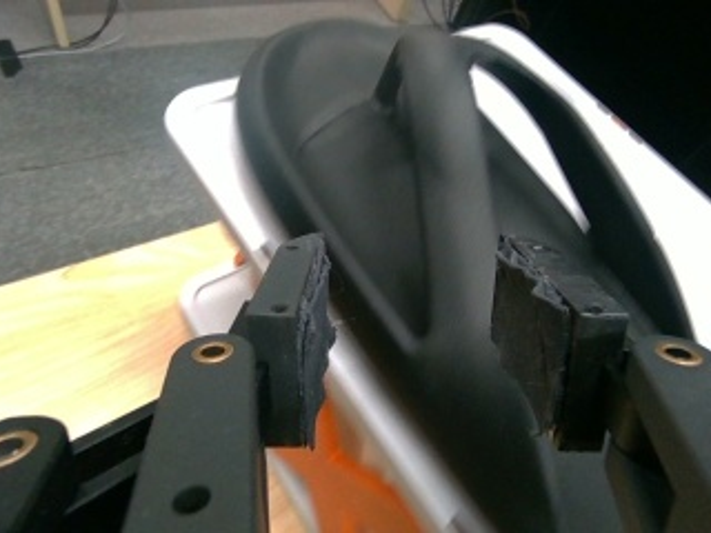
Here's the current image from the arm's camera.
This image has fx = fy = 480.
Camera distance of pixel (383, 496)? 17.1 cm
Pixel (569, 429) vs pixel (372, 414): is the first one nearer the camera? Yes
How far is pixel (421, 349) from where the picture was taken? 15.1 cm
